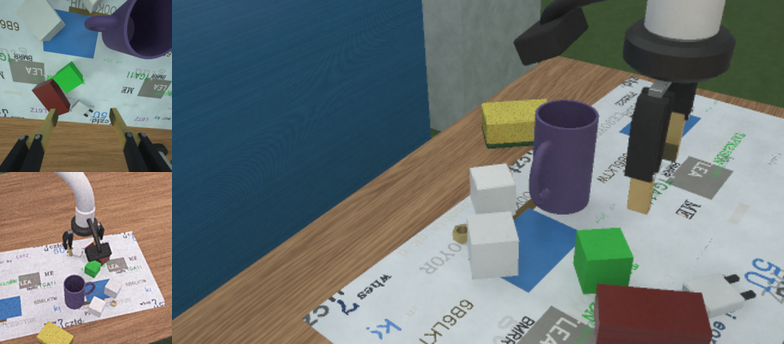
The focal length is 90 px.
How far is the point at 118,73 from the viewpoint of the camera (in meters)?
0.22

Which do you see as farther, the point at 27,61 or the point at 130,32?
the point at 27,61

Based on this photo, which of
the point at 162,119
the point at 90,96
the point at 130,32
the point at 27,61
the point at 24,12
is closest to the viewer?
the point at 24,12

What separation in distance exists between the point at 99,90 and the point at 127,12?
0.18 metres

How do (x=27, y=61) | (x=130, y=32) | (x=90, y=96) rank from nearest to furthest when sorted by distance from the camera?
1. (x=130, y=32)
2. (x=27, y=61)
3. (x=90, y=96)

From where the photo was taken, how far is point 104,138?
1.094 feet

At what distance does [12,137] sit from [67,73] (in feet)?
1.06

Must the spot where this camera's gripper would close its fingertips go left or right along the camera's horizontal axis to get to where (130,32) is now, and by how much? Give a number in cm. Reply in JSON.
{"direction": "right", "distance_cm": 9.3}

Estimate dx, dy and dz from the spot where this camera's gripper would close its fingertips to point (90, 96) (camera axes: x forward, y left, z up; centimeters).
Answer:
(11.0, -1.5, 1.4)

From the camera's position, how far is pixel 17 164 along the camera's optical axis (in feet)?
0.26

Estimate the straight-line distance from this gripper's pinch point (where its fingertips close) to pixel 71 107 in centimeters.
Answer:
12.2

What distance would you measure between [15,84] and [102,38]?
0.756ft

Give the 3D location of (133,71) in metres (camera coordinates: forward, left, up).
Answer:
(0.221, -0.118, 0.035)

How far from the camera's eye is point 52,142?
334 mm

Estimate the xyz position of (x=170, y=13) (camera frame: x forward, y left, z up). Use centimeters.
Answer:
(10.3, -9.6, 8.3)

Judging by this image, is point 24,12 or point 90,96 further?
point 90,96

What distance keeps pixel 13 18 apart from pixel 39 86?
0.13m

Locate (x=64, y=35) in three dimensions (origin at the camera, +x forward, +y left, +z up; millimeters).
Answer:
(181, 42, 101)

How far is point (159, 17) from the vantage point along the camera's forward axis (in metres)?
0.12

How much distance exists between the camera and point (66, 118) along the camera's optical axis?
0.28 meters

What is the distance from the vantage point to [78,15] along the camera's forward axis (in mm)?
167

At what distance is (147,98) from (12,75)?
0.36 m

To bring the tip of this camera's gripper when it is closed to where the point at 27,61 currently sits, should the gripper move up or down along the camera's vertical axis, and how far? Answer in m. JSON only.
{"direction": "up", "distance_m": 0.096}

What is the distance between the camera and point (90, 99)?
0.25 m

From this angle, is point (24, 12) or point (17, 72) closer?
point (24, 12)

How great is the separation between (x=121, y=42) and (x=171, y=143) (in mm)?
495

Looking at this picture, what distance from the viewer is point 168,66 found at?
0.22m
